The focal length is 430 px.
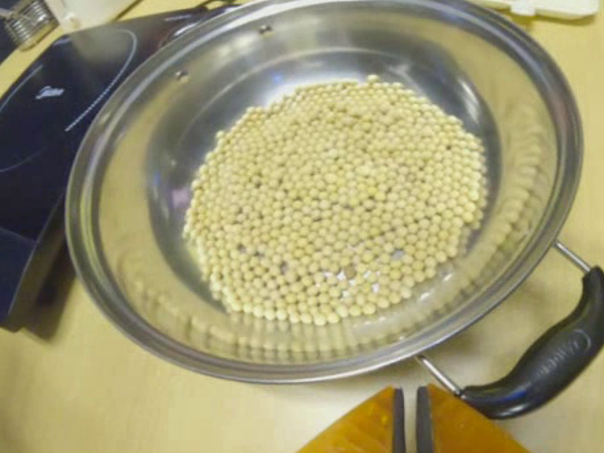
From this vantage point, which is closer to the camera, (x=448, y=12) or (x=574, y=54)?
(x=448, y=12)

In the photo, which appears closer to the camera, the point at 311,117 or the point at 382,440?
the point at 382,440

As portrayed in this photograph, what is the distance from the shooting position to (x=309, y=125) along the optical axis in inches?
10.04

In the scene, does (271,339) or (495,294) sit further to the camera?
(271,339)

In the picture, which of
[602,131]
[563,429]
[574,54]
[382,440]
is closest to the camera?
[382,440]

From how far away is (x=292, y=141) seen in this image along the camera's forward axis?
0.253 m

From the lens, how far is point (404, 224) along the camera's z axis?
0.211 meters

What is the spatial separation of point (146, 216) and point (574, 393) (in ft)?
0.837

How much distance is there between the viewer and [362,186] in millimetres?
228

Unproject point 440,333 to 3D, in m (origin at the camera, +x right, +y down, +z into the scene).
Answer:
(0.043, 0.039, 0.125)

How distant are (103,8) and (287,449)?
0.657 meters

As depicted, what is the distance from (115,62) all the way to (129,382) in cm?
30.6

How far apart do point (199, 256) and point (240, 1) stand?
0.414 meters

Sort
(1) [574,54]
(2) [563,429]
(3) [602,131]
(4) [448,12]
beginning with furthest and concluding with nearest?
(1) [574,54] > (3) [602,131] > (4) [448,12] > (2) [563,429]

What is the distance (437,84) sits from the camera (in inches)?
9.17

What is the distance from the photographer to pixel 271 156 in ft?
0.827

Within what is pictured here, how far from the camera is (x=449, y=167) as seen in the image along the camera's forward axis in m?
0.216

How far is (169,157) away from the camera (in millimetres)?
258

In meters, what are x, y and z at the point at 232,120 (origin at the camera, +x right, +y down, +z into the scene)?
(-0.049, -0.078, 0.272)

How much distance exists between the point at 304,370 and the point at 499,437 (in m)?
0.064

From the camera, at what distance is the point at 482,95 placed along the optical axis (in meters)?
0.209

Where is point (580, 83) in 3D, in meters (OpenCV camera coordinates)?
(0.217, -0.135, 0.268)
